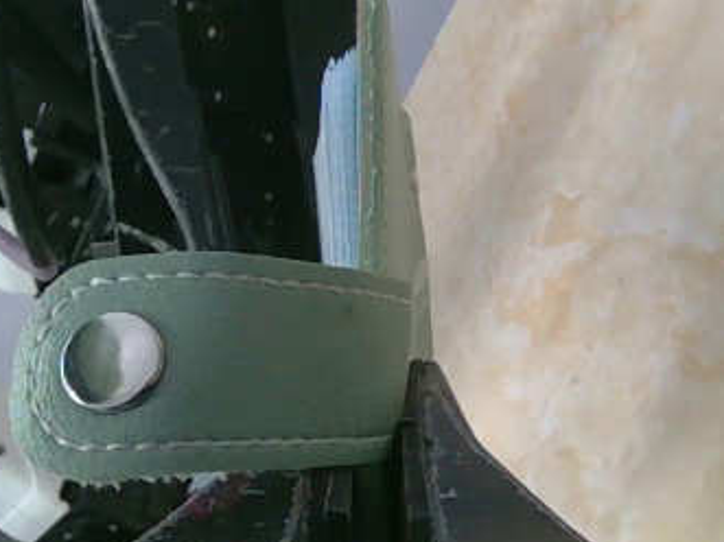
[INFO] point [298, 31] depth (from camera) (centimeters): 26.2
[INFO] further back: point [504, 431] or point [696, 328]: point [504, 431]
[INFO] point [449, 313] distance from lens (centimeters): 52.4
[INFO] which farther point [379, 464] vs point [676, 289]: point [676, 289]
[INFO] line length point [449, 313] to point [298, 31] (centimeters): 28.4
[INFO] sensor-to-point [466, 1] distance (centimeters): 70.0
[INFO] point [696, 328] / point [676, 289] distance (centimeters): 2.1
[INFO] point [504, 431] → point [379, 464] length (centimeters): 32.9
